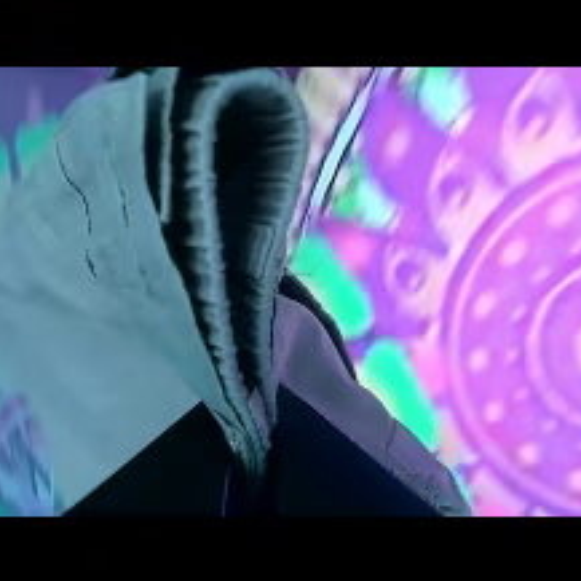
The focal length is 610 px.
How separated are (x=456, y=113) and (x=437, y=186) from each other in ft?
0.104

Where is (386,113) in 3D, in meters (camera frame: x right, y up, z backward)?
(0.045, 0.082, -0.296)

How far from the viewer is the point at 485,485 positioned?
11.11 inches

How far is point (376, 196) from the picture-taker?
11.83 inches

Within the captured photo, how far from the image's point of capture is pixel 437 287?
290 mm

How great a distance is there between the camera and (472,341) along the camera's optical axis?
283mm

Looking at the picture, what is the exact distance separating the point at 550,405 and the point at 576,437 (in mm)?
16

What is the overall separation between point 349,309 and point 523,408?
0.091 metres

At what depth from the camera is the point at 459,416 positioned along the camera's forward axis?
0.943 feet

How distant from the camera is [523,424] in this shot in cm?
27.3

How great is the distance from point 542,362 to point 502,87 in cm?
11.8

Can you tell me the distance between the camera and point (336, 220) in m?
0.310

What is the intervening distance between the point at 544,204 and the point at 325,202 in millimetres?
100

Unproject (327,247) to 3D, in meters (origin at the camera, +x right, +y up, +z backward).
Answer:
(0.019, 0.021, -0.313)

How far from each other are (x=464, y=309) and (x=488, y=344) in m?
0.019

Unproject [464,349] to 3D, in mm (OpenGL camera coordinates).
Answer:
(79, -27, -285)

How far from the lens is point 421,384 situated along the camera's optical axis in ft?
0.969

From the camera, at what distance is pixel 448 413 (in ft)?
0.951
